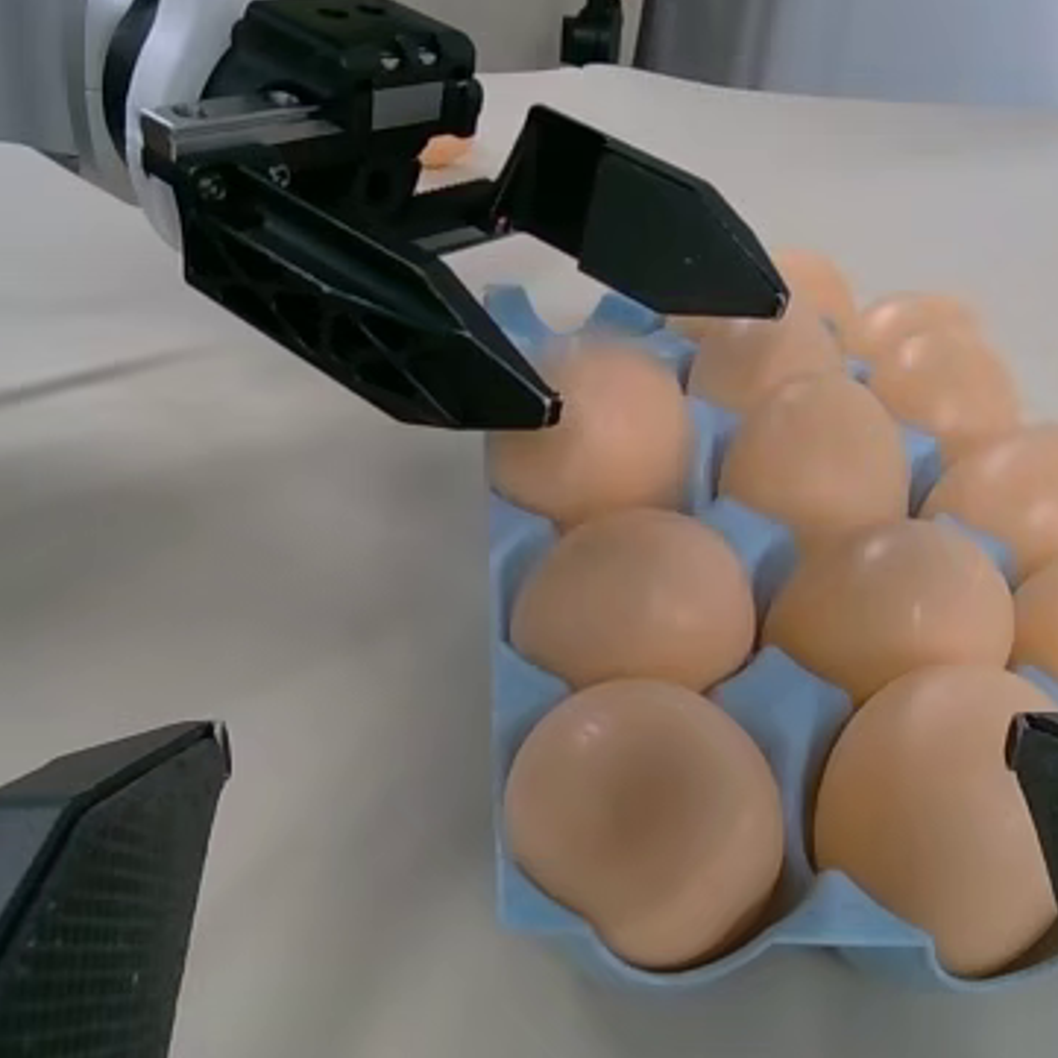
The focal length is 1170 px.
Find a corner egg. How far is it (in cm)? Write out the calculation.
Location: (646, 819)
Opposite edges: (544, 721), (763, 916)
Apparent span = sqrt((763 - 544)^2 + (916 - 721)^2) = 293 px
True span: about 4.2 cm
Distance = focal length * true span / apparent span = 1170 * 4.2 / 293 = 16.8 cm
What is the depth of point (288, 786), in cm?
20.7
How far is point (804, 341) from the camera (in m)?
0.286
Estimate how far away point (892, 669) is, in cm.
19.8
